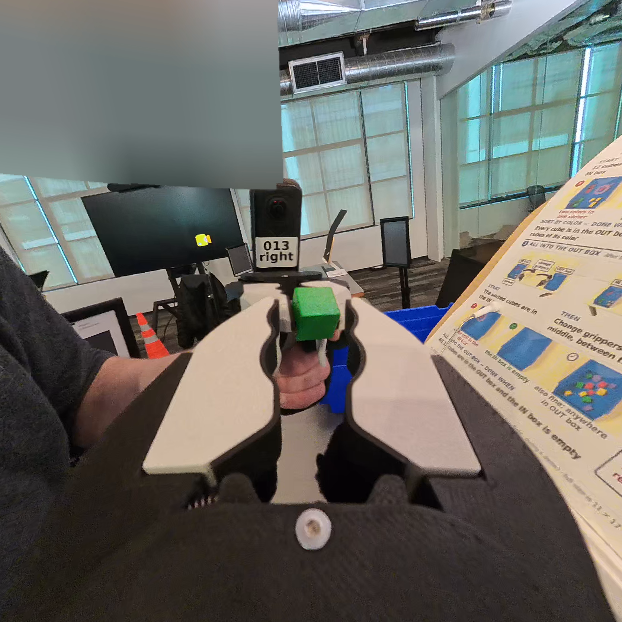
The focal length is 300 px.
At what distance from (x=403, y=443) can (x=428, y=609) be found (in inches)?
1.15

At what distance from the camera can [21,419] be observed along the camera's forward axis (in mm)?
228

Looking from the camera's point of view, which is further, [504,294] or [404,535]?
[504,294]

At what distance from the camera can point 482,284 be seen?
319 mm

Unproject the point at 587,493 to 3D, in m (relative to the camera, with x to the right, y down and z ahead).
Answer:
(0.149, 0.097, 0.155)

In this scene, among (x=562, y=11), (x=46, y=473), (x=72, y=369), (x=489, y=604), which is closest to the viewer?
(x=489, y=604)

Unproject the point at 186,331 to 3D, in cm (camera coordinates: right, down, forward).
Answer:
(-105.3, 17.5, 255.8)

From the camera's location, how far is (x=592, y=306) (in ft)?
0.685

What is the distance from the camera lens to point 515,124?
15.532ft

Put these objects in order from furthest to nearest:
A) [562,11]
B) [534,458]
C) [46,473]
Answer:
[562,11]
[46,473]
[534,458]

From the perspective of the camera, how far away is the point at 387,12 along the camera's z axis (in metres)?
2.723

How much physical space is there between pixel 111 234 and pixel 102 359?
3835 mm

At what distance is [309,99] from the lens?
15.305 ft

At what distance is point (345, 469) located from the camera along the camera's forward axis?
15.12 inches

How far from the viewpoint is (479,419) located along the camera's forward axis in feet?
0.236

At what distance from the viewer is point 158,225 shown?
354.9cm

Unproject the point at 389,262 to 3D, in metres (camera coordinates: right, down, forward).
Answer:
(0.532, -0.326, 2.014)

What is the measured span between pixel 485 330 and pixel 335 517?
0.917 ft

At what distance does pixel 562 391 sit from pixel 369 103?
568.5cm

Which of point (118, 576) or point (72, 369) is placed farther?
point (72, 369)

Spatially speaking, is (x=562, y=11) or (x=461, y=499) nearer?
(x=461, y=499)

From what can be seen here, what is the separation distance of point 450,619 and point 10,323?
1.223 feet
